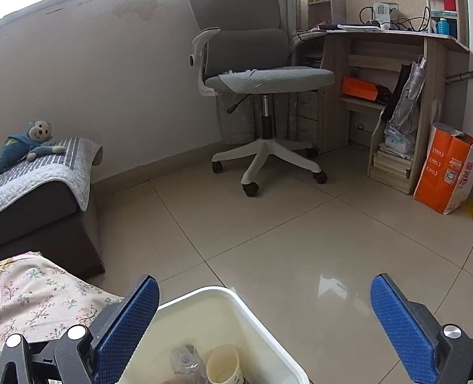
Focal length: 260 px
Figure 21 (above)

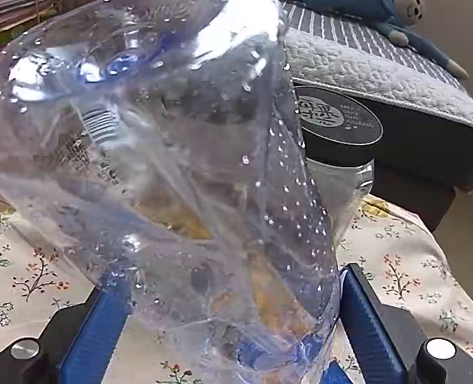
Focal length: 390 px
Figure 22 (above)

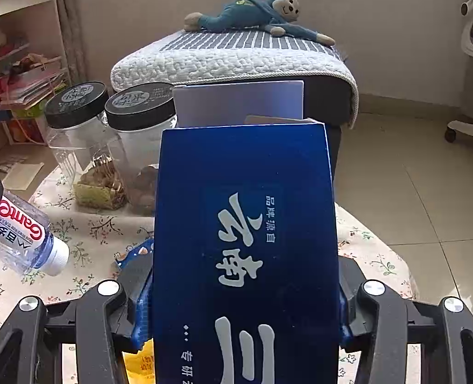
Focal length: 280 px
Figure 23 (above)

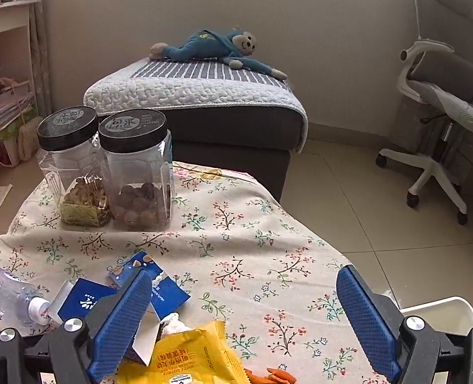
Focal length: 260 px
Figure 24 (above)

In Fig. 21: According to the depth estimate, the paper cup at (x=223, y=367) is 0.382 m from the camera.
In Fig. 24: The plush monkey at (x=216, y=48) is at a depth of 0.785 m.
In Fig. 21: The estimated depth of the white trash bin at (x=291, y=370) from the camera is 0.234 m.
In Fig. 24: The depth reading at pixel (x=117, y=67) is 1.042 m.
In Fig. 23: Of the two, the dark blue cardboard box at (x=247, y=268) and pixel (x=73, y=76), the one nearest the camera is the dark blue cardboard box at (x=247, y=268).
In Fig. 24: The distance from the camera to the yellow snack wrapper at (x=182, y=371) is 0.207 m.
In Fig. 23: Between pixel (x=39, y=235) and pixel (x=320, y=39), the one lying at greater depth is pixel (x=320, y=39).
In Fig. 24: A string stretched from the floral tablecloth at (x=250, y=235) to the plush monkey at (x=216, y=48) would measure 0.688 m.
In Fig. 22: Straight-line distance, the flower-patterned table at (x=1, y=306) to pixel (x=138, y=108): 0.295 m.
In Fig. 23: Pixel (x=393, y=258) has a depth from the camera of 0.308 m.
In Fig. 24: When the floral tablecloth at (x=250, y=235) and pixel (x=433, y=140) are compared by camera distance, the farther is pixel (x=433, y=140).
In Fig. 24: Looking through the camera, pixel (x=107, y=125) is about 0.306 m away.
